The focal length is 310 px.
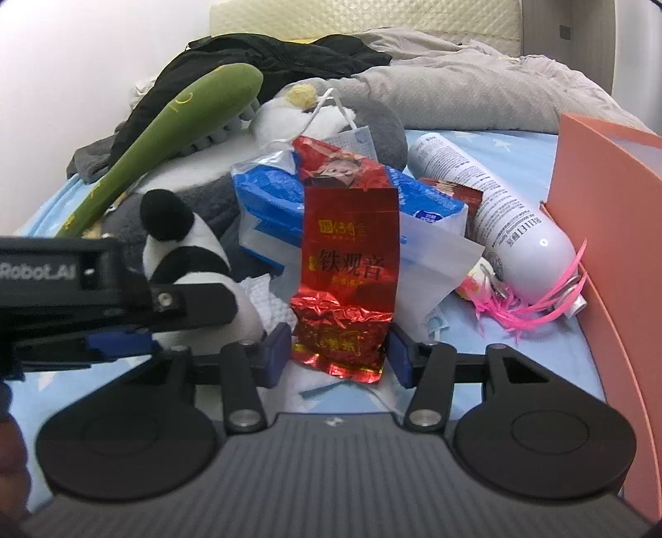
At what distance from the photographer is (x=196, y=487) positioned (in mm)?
35

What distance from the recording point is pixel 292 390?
14.9 cm

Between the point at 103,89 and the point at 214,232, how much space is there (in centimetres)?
169.2

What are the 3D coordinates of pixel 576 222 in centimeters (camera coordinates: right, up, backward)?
(17.6, 2.5, -17.4)

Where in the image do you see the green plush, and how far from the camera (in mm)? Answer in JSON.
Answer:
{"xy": [166, 133], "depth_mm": 206}

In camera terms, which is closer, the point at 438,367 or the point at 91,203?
the point at 438,367

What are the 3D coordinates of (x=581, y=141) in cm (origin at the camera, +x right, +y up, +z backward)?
(17.4, 8.1, -15.4)

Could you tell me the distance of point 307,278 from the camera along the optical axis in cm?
14.5

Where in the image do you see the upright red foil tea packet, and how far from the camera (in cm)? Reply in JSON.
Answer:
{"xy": [346, 273], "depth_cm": 13.5}

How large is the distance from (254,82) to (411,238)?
187 mm

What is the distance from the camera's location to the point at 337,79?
1.389 ft

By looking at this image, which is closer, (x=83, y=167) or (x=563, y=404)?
(x=563, y=404)

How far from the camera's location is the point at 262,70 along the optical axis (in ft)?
1.405

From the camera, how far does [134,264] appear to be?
210 millimetres

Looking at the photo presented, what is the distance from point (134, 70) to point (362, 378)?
199.1cm

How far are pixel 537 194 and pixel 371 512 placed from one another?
1.135 ft

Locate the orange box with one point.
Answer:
[612, 199]

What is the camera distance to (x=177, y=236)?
156 mm

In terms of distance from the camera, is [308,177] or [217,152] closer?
[308,177]

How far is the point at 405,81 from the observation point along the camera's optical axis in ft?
1.351
